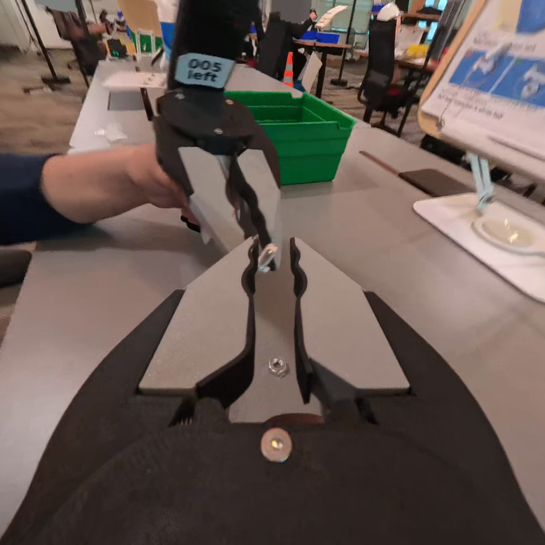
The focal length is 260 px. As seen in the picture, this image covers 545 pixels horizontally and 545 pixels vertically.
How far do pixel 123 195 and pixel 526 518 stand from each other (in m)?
0.34

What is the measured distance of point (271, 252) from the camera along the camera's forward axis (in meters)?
0.17

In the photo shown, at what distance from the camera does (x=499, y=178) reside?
2.12m

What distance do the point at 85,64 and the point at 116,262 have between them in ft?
12.81

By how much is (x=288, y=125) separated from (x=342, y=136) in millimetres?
101

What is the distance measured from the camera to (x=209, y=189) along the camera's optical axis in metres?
0.17

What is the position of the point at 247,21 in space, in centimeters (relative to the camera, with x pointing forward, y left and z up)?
(15.9, 1.6, 15.9)

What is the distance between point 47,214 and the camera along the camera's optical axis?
11.73 inches

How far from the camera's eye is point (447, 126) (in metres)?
0.31

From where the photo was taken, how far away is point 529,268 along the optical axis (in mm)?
323

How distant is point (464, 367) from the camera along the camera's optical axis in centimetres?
22.8

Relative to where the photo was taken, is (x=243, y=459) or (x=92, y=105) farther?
(x=92, y=105)

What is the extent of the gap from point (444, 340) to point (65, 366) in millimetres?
327

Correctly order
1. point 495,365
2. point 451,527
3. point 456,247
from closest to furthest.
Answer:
point 451,527 < point 495,365 < point 456,247

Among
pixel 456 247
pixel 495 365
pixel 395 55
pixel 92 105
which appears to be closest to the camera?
pixel 495 365

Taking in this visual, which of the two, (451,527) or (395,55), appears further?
(395,55)

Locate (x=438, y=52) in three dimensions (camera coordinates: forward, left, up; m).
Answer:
(1.634, -1.073, 1.432)

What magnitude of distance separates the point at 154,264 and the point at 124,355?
0.805 ft

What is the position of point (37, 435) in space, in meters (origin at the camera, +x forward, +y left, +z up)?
(0.178, 0.156, -0.107)

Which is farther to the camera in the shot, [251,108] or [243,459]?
[251,108]

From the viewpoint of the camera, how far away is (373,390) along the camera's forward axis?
0.211 feet

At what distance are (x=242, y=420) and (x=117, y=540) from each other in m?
0.16

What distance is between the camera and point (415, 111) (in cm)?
368.5
